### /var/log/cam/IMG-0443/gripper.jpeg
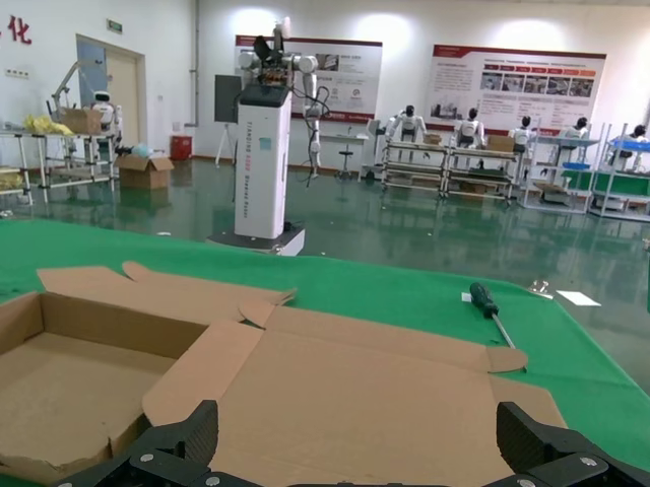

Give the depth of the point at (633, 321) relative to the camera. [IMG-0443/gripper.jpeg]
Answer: 254.5 centimeters
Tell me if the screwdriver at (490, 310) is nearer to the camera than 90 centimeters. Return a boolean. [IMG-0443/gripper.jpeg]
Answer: true
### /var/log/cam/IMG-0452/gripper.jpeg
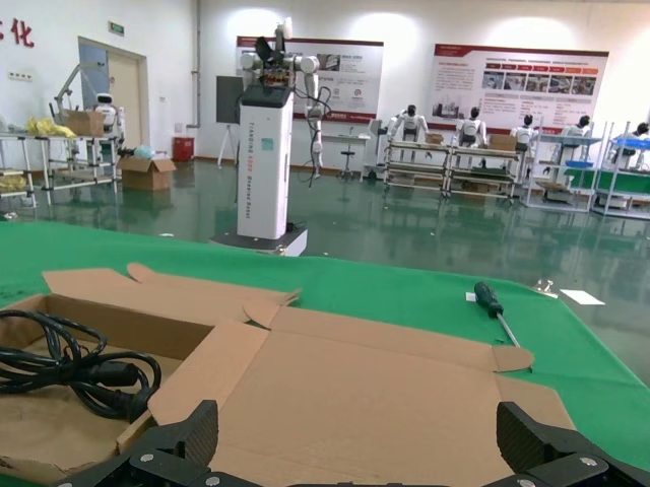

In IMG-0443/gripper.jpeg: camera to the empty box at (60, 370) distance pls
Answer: 42.1 centimeters
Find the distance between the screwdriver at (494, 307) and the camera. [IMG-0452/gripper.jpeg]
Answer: 63.8 centimeters
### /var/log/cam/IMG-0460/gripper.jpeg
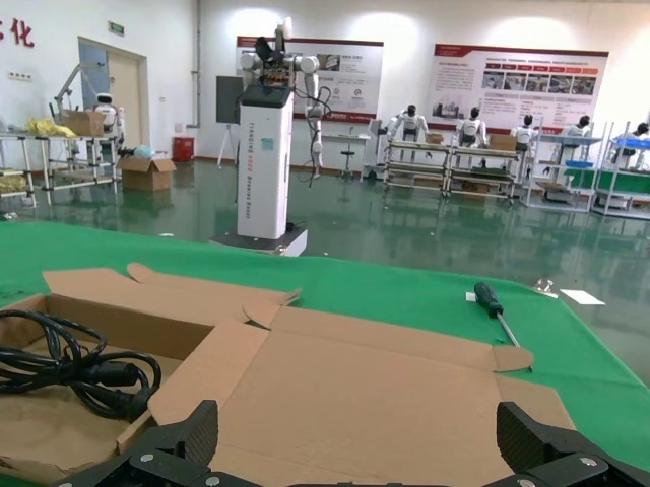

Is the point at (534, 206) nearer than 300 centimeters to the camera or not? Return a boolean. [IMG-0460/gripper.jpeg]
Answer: false
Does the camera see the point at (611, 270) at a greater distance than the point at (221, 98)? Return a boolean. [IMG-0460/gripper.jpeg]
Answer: false
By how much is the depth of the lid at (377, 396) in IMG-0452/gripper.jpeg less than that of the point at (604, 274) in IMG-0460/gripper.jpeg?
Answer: 292.7 centimeters
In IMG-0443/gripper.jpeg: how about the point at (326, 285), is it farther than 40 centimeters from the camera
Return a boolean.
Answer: true
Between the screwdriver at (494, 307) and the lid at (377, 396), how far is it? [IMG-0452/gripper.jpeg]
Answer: 34.5 centimeters
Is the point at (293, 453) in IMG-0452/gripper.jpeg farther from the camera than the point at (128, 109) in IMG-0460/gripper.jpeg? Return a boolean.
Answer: false
